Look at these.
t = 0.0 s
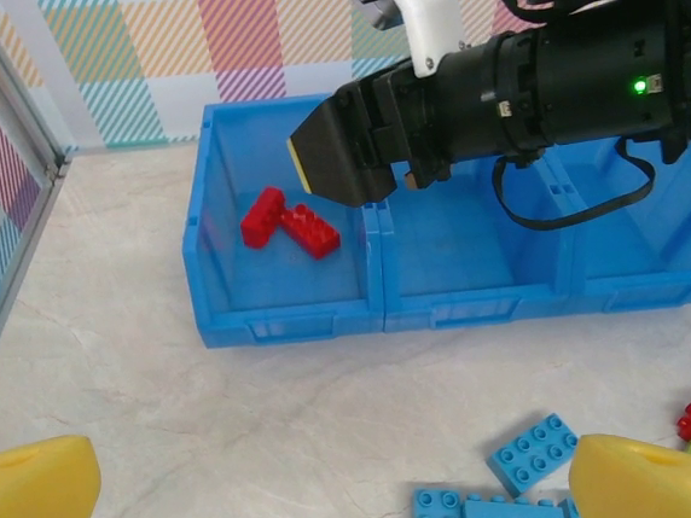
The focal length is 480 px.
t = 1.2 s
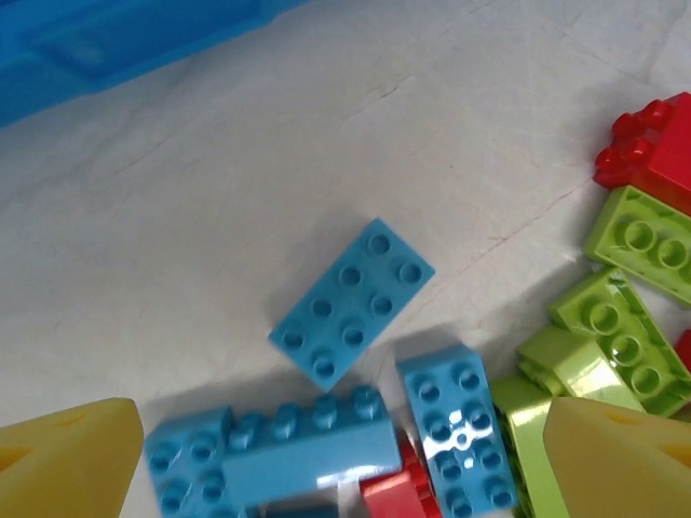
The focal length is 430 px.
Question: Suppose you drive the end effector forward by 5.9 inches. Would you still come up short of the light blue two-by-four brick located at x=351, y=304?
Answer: no

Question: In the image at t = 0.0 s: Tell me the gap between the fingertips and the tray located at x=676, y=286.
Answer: ~16.5 inches

